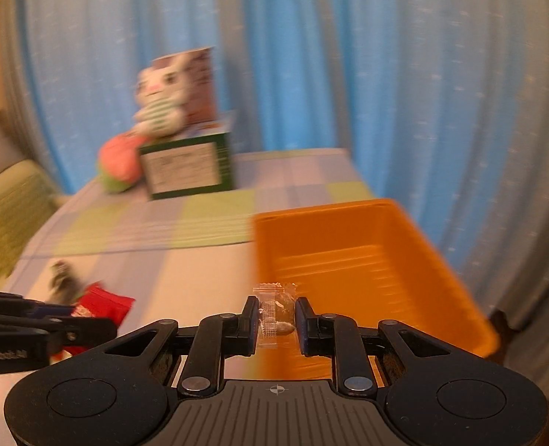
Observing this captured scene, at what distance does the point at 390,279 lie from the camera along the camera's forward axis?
34.3 centimetres

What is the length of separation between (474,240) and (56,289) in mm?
1225

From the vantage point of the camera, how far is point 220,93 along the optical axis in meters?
0.735

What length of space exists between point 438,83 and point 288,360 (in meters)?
0.746

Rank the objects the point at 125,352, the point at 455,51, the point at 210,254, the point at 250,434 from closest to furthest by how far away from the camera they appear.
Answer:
the point at 250,434 → the point at 125,352 → the point at 210,254 → the point at 455,51

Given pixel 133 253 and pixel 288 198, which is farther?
pixel 288 198

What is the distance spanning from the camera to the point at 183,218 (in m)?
0.509

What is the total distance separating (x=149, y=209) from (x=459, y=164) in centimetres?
88.5

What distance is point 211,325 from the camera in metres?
0.087

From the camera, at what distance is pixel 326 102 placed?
29.09 inches

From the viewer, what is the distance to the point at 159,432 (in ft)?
0.127

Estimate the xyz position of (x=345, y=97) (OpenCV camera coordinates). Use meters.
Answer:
(0.184, -0.332, 0.663)

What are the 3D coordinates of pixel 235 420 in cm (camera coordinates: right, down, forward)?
(-0.8, 3.8, 4.4)

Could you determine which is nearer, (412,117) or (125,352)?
(125,352)

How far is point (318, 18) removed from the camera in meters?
0.574

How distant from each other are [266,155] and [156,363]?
71.4 cm

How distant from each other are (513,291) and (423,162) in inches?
32.87

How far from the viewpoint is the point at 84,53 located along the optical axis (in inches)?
30.74

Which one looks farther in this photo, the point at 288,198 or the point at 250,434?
the point at 288,198

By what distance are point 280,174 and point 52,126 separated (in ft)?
4.215

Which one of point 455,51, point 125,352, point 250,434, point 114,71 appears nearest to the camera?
point 250,434

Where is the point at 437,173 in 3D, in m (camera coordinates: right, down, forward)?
(0.503, -0.161, 0.750)

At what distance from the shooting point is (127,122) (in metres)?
0.898
